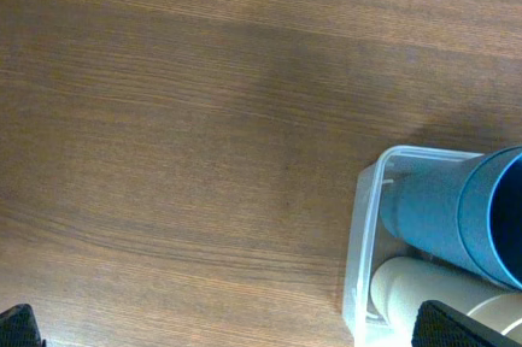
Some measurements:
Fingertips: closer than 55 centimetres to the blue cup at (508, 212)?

Yes.

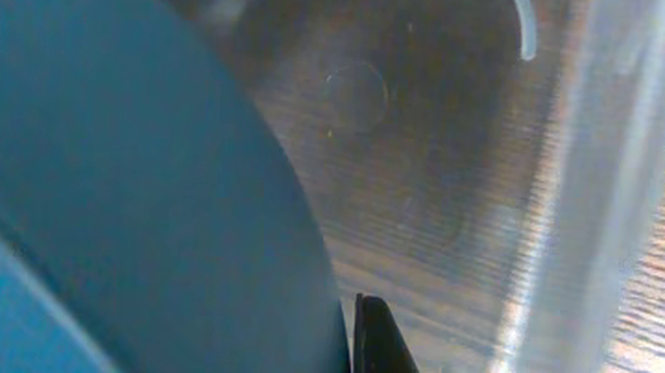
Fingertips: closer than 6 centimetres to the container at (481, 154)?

No.

